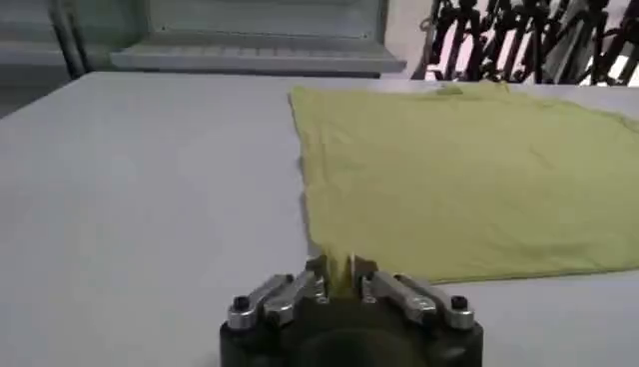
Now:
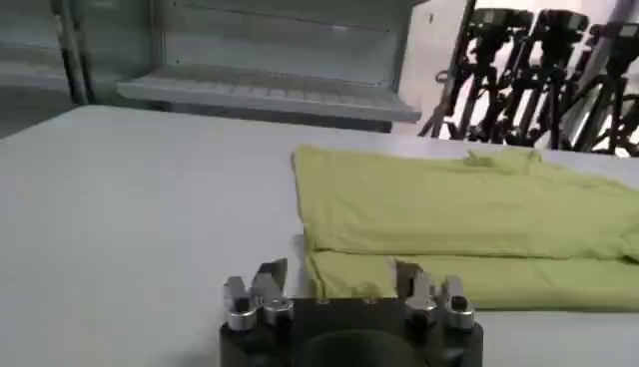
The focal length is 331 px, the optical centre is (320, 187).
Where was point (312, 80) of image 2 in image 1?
[298, 37]
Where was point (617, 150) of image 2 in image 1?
[598, 85]
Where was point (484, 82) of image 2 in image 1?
[467, 26]
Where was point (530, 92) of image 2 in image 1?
[513, 33]
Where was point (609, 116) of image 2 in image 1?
[591, 53]
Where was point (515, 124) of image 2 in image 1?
[499, 67]
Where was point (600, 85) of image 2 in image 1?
[581, 21]
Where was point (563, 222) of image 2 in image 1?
[522, 138]
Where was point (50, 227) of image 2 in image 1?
[98, 164]
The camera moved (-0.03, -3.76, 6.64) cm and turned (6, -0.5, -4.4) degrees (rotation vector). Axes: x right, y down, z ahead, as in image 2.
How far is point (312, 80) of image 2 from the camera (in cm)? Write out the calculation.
Match in image 1: (298, 37)
Lens distortion: small
Without the rotation = (298, 37) rotated by (-6, 0.5, 4.4) degrees = (312, 76)
Parallax in y = 76 - 80 = -4 px, too small to triangulate
Estimated depth ~ 125.8 cm
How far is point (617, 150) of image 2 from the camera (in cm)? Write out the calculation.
Match in image 1: (598, 85)
Lens distortion: small
Without the rotation = (598, 85) rotated by (-6, 0.5, 4.4) degrees = (602, 142)
Parallax in x = 602 - 617 = -15 px
Pixels from centre = 602 - 320 = 282 px
Depth = (focal length * move right - pixels from centre * move ahead) / parallax = (331 * (-0.03) - 282 * 6.64) / (-15) = (-9.93 - 1872.48) / (-15) = -1882.41 / (-15) = 125.5 cm
